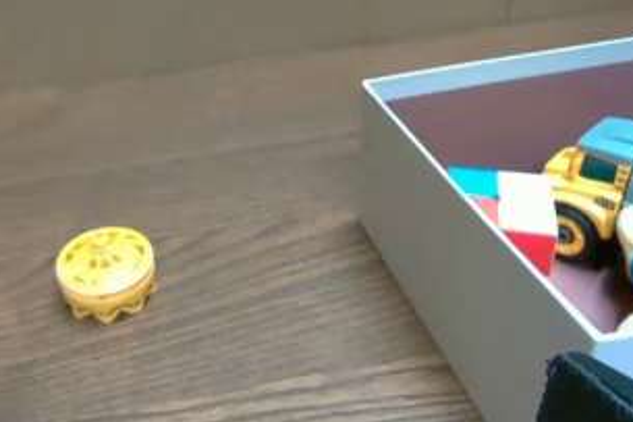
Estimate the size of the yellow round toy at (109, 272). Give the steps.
True span ~ 4.7 cm
Edges: (61, 289), (151, 259)
Span in pixels = sqrt((151 - 61)**2 + (289 - 259)**2) = 95 px
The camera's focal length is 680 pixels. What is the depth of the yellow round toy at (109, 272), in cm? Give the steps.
Depth = focal length * true span / span in pixels = 680 * 4.7 / 95 = 33.6 cm
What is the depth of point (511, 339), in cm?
24.3
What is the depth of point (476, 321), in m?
0.269
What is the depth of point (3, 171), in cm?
48.5
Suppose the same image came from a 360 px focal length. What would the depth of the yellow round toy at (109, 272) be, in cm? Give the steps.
Depth = focal length * true span / span in pixels = 360 * 4.7 / 95 = 17.8 cm
